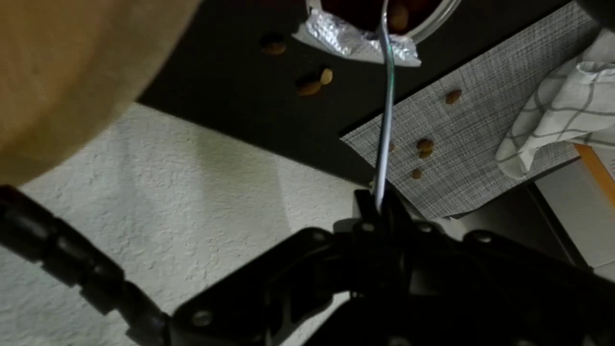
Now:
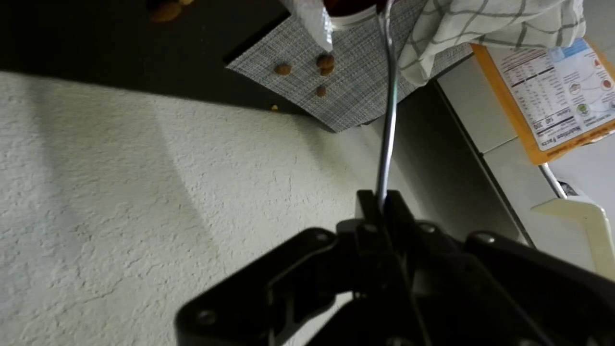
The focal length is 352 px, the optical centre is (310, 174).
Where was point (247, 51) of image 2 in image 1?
[360, 127]
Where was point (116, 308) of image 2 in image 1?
hidden
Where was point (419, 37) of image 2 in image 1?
[518, 133]
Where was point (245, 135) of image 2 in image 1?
[344, 202]
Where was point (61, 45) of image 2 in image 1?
[230, 106]
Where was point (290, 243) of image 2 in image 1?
on the gripper
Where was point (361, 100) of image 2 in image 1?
[454, 190]
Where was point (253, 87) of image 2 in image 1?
[358, 160]
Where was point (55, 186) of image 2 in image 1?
[203, 205]
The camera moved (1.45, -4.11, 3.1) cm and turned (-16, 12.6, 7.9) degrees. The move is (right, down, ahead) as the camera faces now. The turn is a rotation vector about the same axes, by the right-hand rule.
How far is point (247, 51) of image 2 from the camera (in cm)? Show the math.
Same point in image 1: (360, 127)
Lens distortion: small
Corrected for the turn = (360, 127) rotated by (16, -12.6, -7.9) degrees = (268, 19)
Parallax in y = 19 - 51 = -32 px
Pixels from centre = 19 - 174 = -155 px
Depth = (focal length * move down - pixels from centre * move ahead) / parallax = (352 * (-4.11) - (-155) * 3.1) / (-32) = (-1446.72 - (-480.5)) / (-32) = -966.22 / (-32) = 30.2 cm
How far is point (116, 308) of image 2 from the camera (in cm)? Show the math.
Same point in image 1: hidden, so can't triangulate
Depth: about 20.9 cm
